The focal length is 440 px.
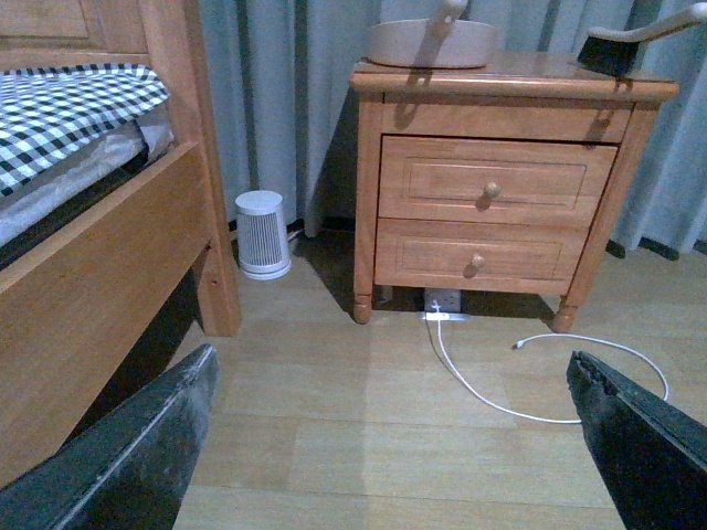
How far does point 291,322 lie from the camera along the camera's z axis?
93.6cm

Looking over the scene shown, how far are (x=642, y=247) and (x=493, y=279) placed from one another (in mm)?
662

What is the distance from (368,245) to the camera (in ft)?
2.67

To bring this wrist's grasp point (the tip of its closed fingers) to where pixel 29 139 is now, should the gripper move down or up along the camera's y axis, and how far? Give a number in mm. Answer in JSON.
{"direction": "up", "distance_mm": 138}

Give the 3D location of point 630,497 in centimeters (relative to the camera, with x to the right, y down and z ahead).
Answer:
(5.1, 4.2, 8.0)

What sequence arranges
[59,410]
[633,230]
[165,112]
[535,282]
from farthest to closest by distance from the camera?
[633,230] → [535,282] → [165,112] → [59,410]

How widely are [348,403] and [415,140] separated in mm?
451

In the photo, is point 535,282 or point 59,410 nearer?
point 59,410

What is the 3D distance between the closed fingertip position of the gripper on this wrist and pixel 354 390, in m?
0.70

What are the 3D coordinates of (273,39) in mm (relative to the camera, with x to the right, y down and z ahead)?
(-161, -471, 892)

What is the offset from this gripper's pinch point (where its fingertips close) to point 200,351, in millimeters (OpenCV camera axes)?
(-44, -2, 1)

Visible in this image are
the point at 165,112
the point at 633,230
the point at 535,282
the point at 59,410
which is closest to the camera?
the point at 59,410

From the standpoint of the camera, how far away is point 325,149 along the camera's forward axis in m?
1.01

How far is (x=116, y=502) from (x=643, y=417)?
0.09 m

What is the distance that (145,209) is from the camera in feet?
1.72

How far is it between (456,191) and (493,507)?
0.48 m

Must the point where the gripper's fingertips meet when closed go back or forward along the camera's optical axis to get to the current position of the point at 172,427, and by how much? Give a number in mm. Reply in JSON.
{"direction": "back", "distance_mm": 23}

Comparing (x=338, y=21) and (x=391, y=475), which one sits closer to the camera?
(x=391, y=475)

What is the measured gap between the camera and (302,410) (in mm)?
740

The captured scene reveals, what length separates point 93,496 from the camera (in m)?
0.06

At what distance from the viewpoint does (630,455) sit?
8.0 centimetres

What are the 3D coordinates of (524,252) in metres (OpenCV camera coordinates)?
(0.304, -0.032, 0.779)

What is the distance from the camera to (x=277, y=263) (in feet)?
3.36

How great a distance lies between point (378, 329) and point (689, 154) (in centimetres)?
83.4

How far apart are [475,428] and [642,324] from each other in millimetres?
493

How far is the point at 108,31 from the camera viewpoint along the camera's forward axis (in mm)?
637
